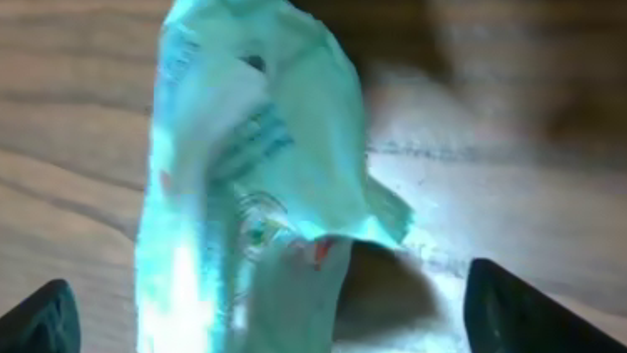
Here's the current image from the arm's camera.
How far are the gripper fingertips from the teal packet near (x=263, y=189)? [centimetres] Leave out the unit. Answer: 2
